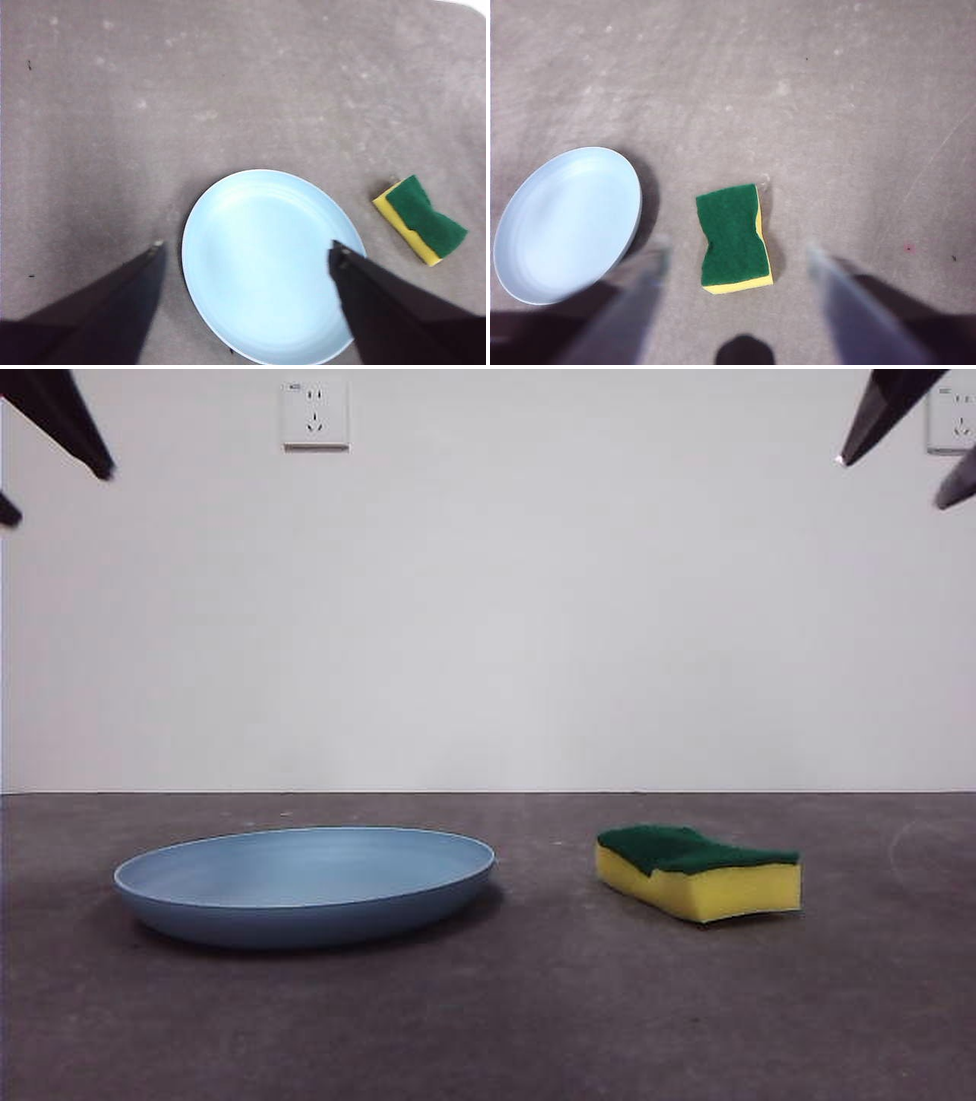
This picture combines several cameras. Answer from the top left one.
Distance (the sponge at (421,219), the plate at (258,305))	23.0 centimetres
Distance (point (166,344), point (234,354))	6.3 centimetres
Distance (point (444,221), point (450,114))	30.5 centimetres
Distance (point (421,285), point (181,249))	28.8 centimetres
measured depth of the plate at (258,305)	33.9 centimetres
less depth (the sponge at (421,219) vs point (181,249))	point (181,249)
